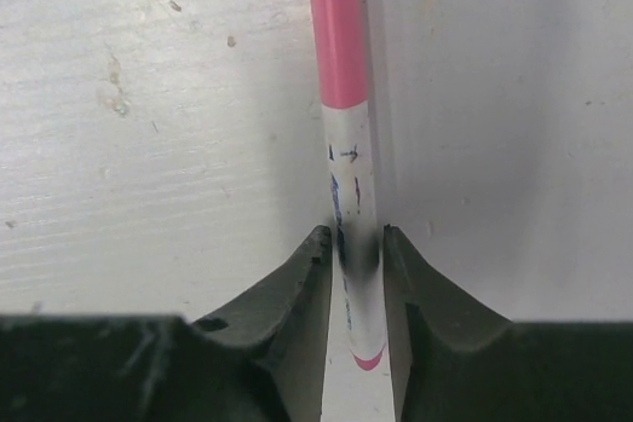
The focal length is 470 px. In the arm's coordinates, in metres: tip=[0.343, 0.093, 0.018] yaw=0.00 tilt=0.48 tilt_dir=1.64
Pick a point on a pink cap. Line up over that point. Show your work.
Pink cap: pixel (338, 23)
Where the gripper would land: (357, 236)
Offset right in the image ≈ -0.005 m
Offset up in the image ≈ 0.065 m
Image right, in the arm's axes = (cos(yaw), sin(yaw)) = (cos(0.00), sin(0.00)) = (1.000, 0.000)
Image up, in the arm's axes = (-sin(yaw), cos(yaw)) = (0.000, 1.000)
Move = offset right × image right + offset up × image up = -0.005 × (1.000, 0.000) + 0.065 × (0.000, 1.000) = (-0.005, 0.065) m
Goal = tip + move = (0.343, 0.093) + (-0.005, 0.065) = (0.338, 0.158) m
Length of the move = √((-0.005)² + 0.065²) = 0.065 m
Lined up before the move (within 0.02 m)? 0.065 ≥ 0.02, so no
